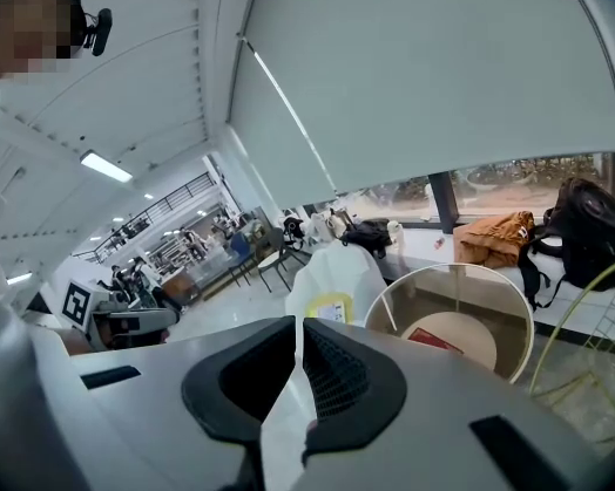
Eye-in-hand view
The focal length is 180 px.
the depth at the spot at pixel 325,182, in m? 1.53 m
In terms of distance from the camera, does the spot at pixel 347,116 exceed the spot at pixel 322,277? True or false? false
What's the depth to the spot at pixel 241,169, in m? 2.82 m
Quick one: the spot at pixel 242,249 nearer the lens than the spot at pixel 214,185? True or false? true
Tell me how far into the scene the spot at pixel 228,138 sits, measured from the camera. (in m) 2.58 m
